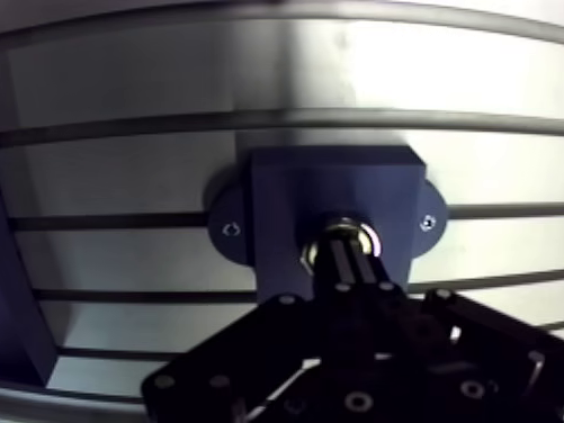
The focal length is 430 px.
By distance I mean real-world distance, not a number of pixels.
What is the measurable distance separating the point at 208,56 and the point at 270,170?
0.184 ft

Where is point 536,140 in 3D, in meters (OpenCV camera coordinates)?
(0.135, -0.038, 0.198)

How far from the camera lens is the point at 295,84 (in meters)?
0.18

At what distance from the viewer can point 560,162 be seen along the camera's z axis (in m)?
0.20

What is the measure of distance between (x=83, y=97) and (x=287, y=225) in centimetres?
11.0

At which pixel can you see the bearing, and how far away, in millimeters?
[367,239], 183 millimeters

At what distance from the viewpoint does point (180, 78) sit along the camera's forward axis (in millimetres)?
178

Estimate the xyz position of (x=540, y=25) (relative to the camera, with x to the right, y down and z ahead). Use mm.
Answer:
(131, -93, 174)

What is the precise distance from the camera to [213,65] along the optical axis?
0.18 metres

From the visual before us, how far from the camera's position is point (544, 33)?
0.576ft

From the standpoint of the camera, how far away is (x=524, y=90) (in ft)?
0.61

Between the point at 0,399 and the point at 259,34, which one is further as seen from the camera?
the point at 0,399

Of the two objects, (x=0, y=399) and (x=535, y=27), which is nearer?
(x=535, y=27)

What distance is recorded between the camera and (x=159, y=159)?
0.644 feet

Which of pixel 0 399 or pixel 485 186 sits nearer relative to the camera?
pixel 485 186

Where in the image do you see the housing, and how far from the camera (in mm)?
[288,191], 181 mm

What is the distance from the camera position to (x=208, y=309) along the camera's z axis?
241 mm

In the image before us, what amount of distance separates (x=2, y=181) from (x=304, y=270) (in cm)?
16.6

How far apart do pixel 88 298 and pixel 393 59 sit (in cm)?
21.3
